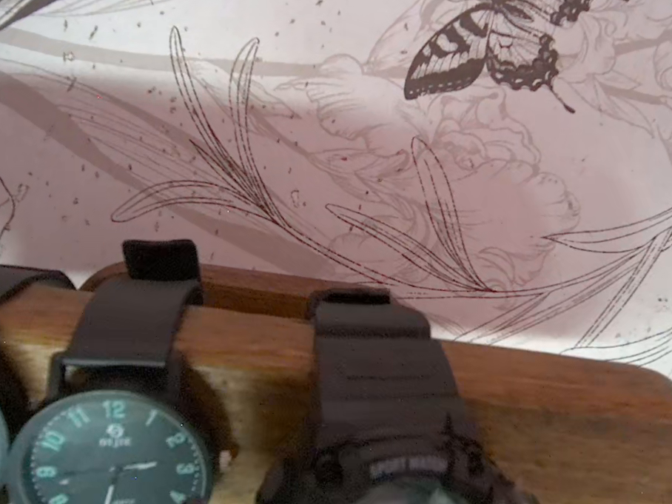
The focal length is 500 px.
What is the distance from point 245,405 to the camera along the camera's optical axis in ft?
0.359

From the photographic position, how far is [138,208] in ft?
0.643

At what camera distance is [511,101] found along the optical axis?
192mm

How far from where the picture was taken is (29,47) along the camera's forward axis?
0.193m

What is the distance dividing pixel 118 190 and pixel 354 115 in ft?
0.312

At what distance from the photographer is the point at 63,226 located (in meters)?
0.197

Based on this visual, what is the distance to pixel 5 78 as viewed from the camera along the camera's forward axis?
0.635 ft

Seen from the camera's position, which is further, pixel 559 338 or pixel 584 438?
pixel 559 338

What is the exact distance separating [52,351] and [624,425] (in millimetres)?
123

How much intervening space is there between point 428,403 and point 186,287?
64mm

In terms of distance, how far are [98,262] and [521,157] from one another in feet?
0.556

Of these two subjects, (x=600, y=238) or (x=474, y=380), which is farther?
(x=600, y=238)

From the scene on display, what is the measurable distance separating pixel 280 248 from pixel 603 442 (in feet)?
0.415

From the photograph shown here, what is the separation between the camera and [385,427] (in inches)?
3.66

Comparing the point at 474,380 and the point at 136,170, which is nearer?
the point at 474,380

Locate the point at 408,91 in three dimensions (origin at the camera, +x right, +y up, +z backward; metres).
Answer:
(0.029, 0.058, -0.192)

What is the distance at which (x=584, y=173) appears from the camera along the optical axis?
19.4 cm

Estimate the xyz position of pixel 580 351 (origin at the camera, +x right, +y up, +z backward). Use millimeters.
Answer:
(99, -37, -198)

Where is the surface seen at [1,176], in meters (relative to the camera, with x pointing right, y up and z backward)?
(-0.127, 0.027, -0.196)

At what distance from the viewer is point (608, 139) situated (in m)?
0.193

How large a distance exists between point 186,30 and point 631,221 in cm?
18.8
